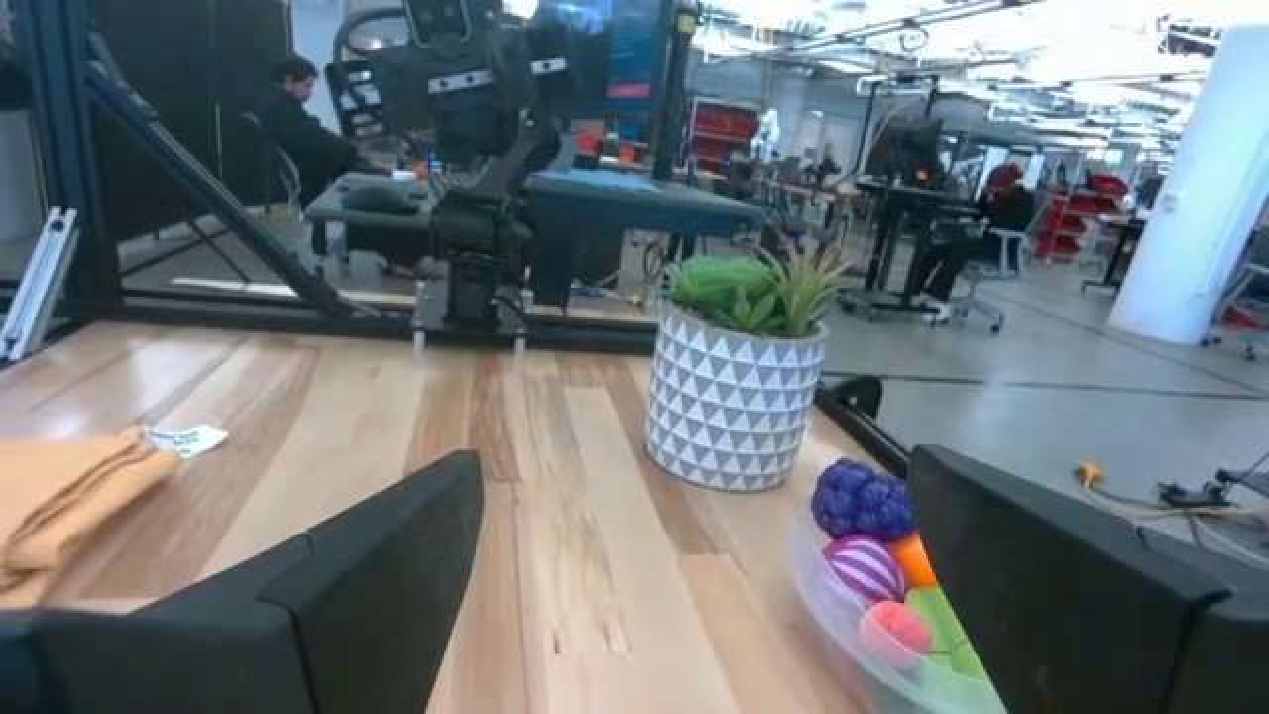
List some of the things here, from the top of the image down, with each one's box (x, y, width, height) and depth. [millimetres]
- red storage bin: [1089, 175, 39, 23]; 5193 mm
- office chair: [952, 212, 89, 123]; 5135 mm
- green succulent plant: [668, 240, 177, 97]; 488 mm
- patterned plant pot: [644, 303, 183, 189]; 466 mm
- orange folded cloth: [0, 428, 180, 179]; 328 mm
- purple toy cauliflower: [811, 458, 105, 85]; 358 mm
- clear plastic bowl: [791, 510, 214, 204]; 311 mm
- pink toy ball: [823, 536, 83, 73]; 334 mm
- pink toy ball: [859, 601, 73, 69]; 291 mm

